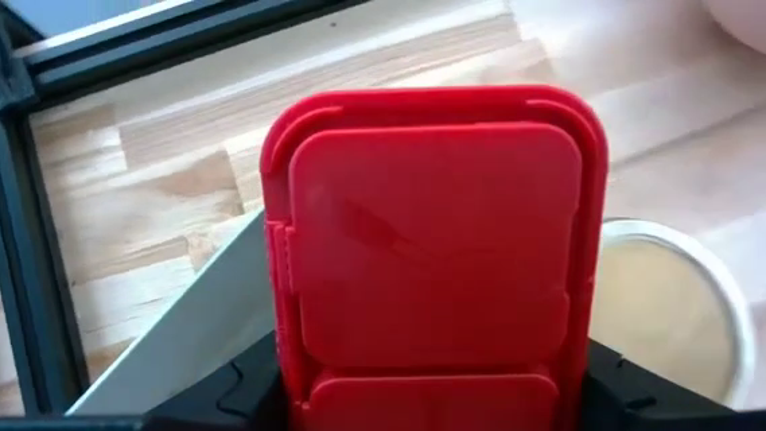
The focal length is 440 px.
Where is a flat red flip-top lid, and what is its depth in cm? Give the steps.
Pixel: (434, 282)
Edges: (273, 284), (593, 284)
Span in pixels = 593 - 273 = 320 px
Physical span ≈ 4.8 cm
Distance = focal length * physical span / span in pixels = 440 * 4.8 / 320 = 6.6 cm
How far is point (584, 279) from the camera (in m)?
0.064
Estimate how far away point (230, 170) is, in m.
0.239
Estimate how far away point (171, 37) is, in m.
0.239
